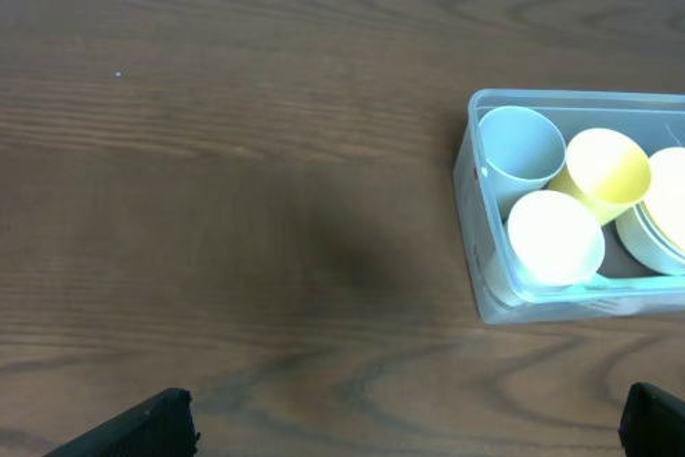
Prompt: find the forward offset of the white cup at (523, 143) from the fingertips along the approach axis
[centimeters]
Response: 32.5

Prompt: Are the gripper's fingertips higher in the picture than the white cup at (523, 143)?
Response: no

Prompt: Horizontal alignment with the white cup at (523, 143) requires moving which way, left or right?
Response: right

